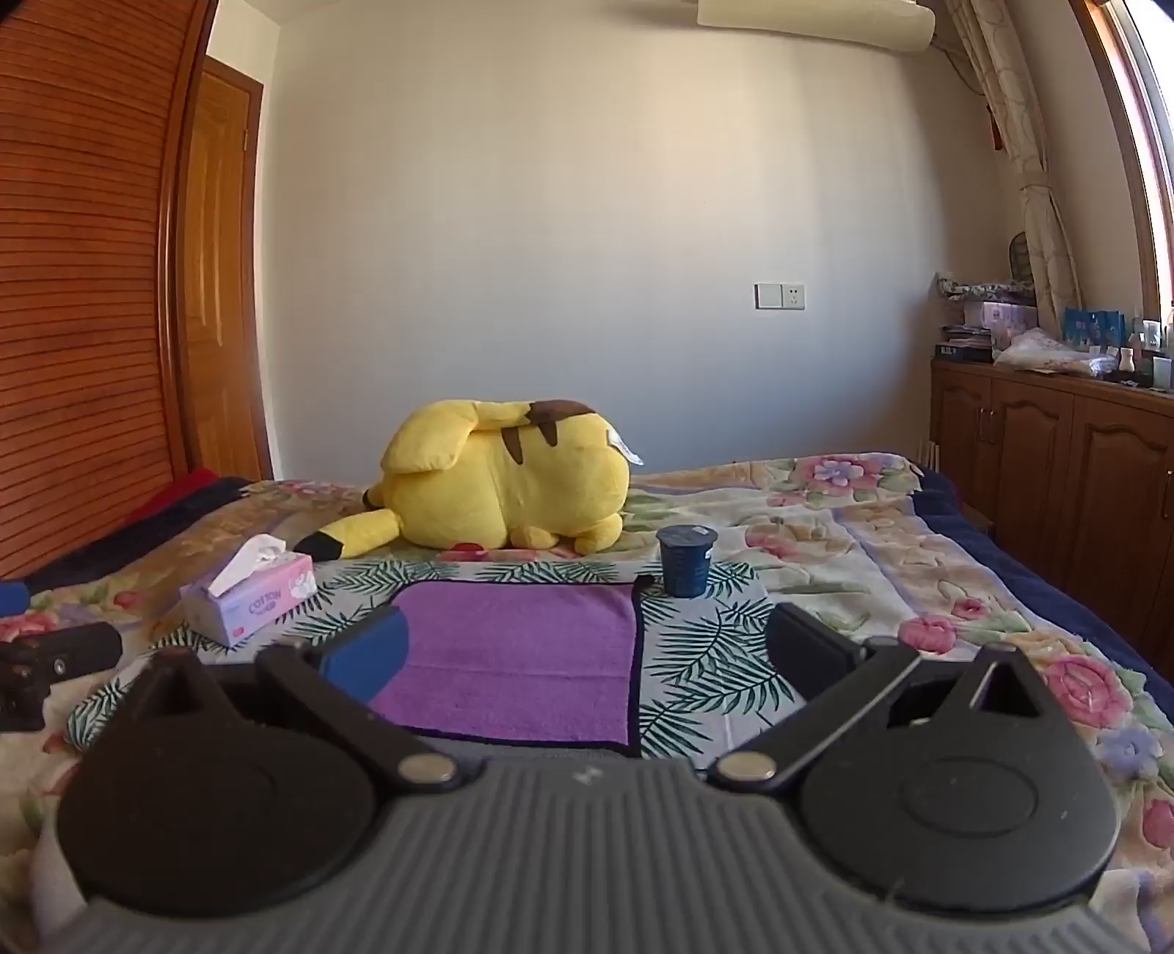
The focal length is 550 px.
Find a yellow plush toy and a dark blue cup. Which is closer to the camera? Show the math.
Yellow plush toy: at (486, 475), depth ≈ 77.5 cm
Dark blue cup: at (687, 544), depth ≈ 56.0 cm
Compare the depths: 56.0 < 77.5
Closer: dark blue cup
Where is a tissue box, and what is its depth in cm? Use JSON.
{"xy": [230, 617], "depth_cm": 45.8}
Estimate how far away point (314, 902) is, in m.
0.03
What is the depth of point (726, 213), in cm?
156.4
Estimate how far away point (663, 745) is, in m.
0.35
